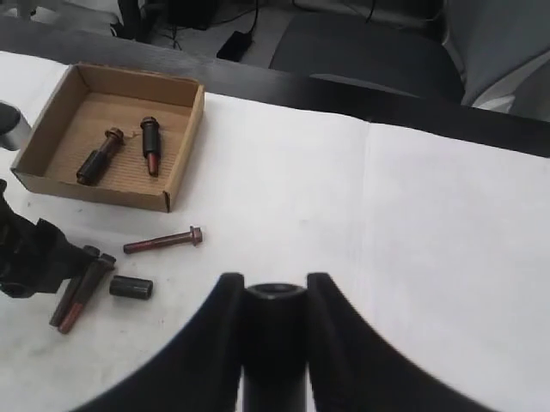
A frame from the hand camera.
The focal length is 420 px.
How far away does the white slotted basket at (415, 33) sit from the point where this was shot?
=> White slotted basket not found.
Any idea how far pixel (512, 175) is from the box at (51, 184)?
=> Approximately 50.5 centimeters.
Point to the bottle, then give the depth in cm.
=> Bottle not found.
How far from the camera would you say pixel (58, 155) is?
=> Approximately 46.5 centimeters.
